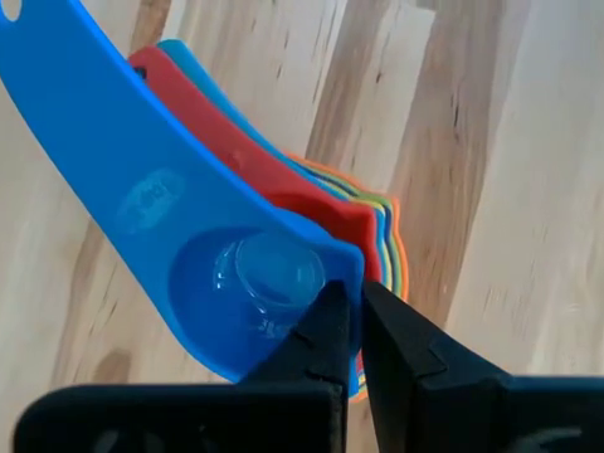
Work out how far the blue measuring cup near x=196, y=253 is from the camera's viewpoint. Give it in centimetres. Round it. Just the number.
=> 11
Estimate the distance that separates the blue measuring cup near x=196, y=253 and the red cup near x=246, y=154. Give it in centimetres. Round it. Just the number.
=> 4
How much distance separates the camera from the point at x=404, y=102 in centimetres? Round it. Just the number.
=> 20
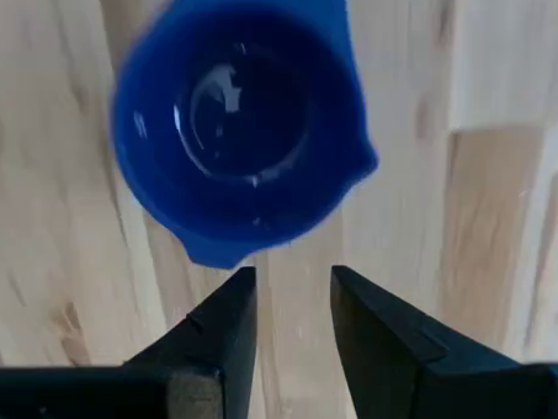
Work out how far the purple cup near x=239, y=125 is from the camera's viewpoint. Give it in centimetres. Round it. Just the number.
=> 16
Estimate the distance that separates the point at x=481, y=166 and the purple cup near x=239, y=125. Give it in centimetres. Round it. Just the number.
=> 10
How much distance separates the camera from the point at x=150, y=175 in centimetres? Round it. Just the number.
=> 13
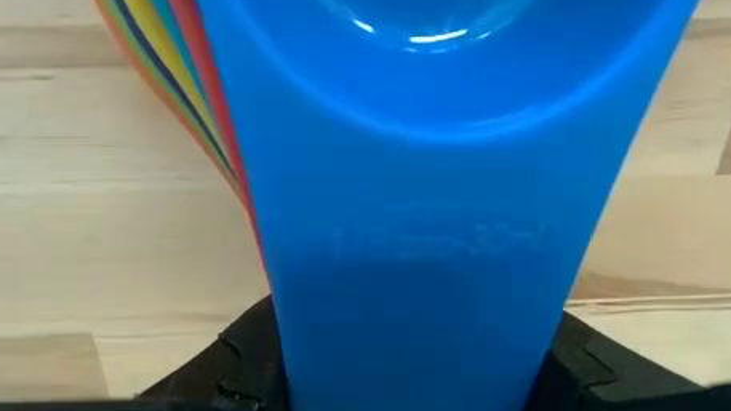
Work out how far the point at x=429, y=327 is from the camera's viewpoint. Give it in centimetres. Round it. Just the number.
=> 7
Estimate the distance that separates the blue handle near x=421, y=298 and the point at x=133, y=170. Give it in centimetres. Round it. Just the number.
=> 10
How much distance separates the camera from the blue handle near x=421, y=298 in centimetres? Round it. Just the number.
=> 7
